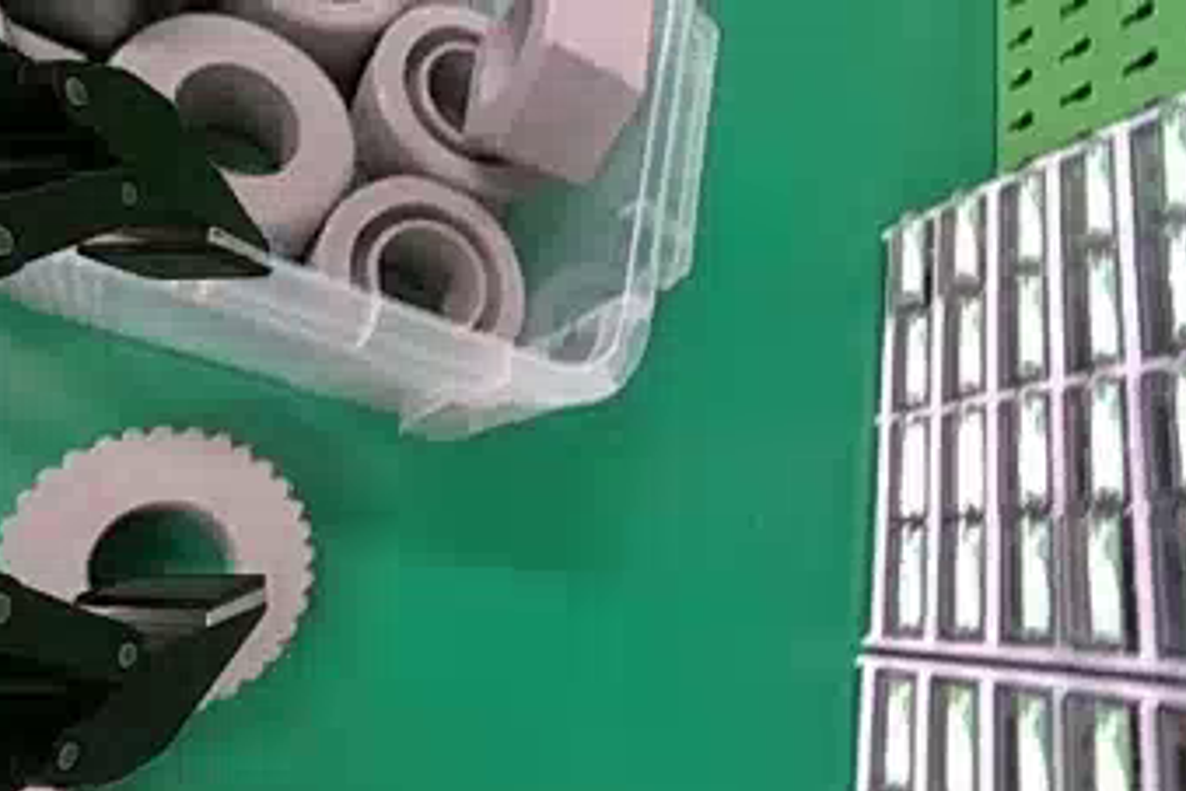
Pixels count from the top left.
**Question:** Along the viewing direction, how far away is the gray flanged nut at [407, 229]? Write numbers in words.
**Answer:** Thirty-five centimetres.

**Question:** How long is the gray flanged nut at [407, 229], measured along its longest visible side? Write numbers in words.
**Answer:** Nine centimetres.

